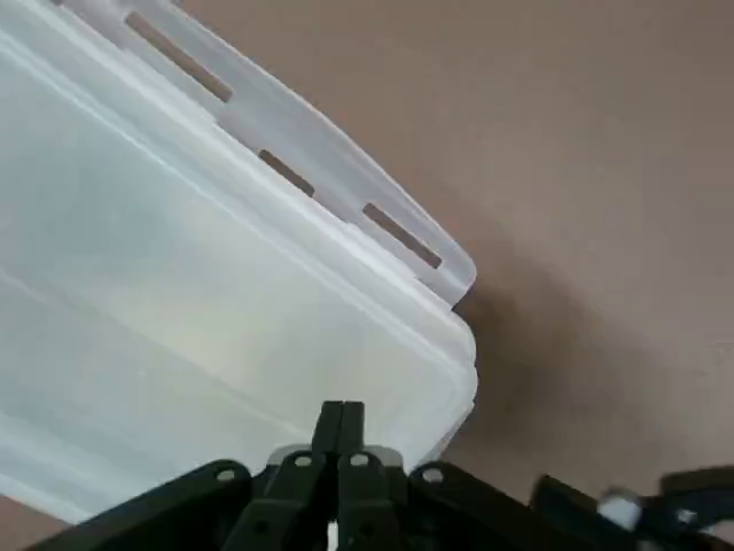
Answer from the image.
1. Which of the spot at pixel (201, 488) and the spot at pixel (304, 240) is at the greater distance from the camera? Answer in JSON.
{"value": "spot at pixel (304, 240)"}
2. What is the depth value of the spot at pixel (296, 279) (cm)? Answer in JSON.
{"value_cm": 22.9}
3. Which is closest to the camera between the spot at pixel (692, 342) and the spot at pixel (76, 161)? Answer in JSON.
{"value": "spot at pixel (76, 161)"}
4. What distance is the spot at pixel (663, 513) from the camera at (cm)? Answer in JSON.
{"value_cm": 20.2}
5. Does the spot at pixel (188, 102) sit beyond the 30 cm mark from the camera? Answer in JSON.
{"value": false}
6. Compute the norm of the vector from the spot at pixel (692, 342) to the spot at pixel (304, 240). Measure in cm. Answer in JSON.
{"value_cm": 32.0}
